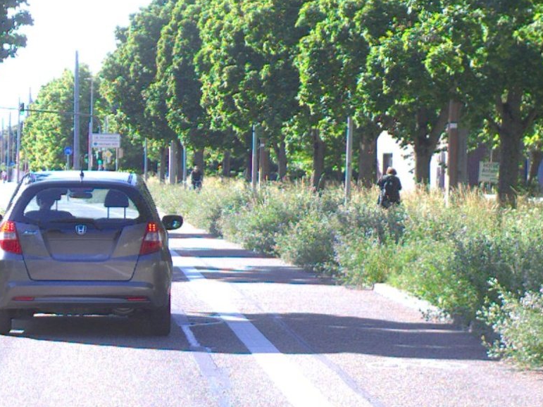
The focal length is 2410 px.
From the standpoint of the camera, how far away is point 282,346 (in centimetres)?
2114

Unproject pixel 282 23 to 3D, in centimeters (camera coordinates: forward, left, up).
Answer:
(6529, -30, 484)

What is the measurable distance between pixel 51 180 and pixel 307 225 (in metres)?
21.1

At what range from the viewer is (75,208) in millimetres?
21121

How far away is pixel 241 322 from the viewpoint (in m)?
24.4

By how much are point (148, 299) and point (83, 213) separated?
183cm

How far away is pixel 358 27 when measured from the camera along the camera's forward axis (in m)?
54.5

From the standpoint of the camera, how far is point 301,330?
23.1 meters

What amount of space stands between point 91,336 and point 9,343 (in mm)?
1197

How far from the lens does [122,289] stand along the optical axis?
69.0ft

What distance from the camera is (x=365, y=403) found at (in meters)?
16.1

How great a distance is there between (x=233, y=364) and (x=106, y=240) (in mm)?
2528

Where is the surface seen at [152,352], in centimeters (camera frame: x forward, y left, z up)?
(2004, 99, -123)

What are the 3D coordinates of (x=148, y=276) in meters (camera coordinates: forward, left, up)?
(21.10, 1.07, -0.63)

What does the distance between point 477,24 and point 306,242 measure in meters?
4.74

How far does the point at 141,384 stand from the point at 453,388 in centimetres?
221

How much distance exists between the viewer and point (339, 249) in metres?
37.4

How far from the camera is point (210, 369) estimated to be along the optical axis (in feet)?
61.4
